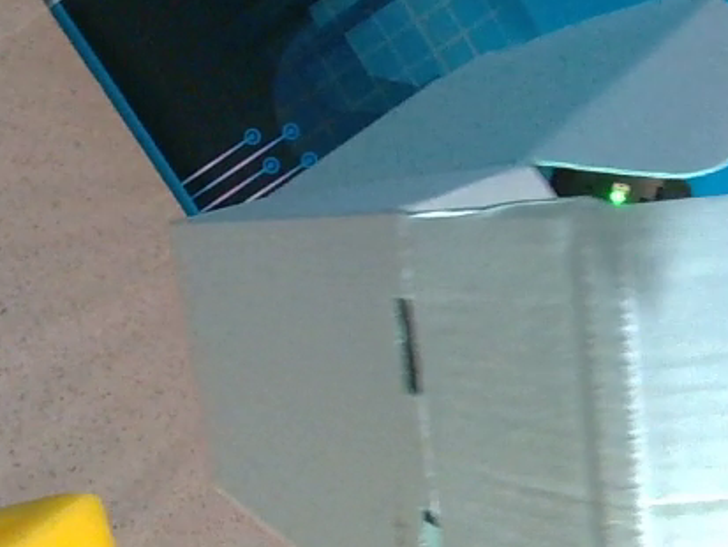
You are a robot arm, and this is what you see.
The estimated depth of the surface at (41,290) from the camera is 47.2 centimeters.
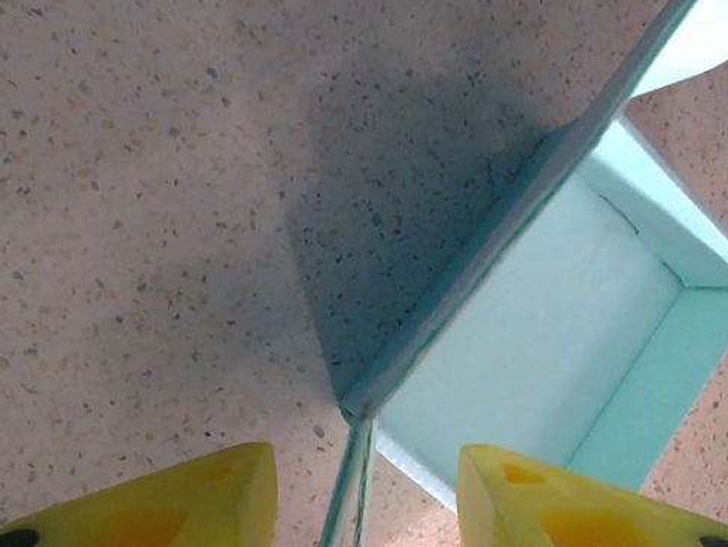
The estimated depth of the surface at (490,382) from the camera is 24.4 centimeters.
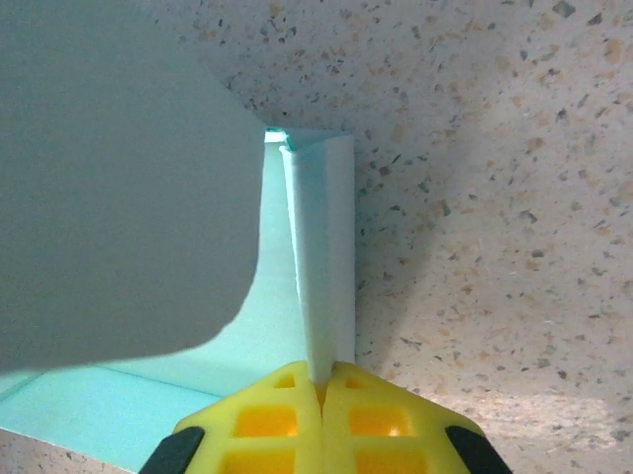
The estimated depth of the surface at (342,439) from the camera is 6.0 centimeters.
